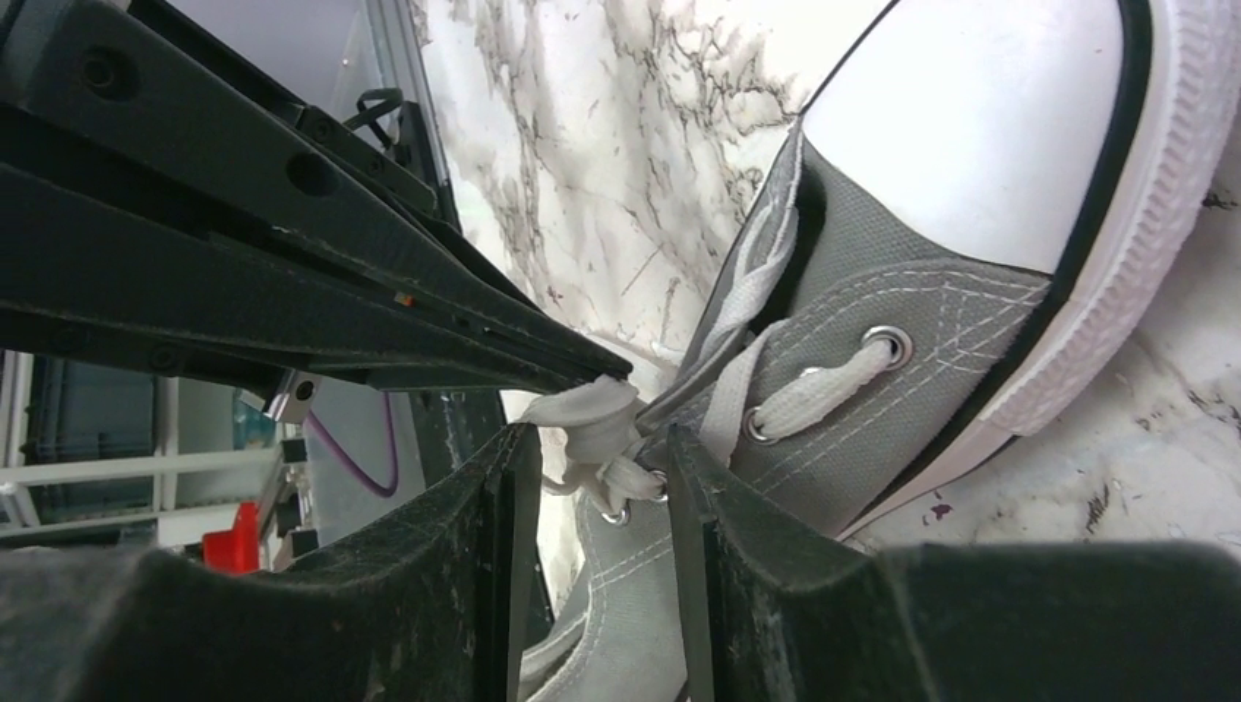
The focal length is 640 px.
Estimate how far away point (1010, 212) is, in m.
0.11
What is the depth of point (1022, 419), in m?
0.12
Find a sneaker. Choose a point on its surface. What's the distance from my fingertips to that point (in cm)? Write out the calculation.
Where the fingertips would meet: pixel (600, 435), depth ≈ 14.9 cm
Sneaker: pixel (968, 227), depth ≈ 11.1 cm
Forward = object depth - fingertip depth = 11.1 - 14.9 = -3.8 cm
Right of the fingertips ≈ 6.6 cm
Down from the fingertips ≈ -4.1 cm
Total distance = √(forward² + right² + down²) = √((-3.8)² + 6.6² + (-4.1)²) = 8.6 cm
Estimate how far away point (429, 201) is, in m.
0.19
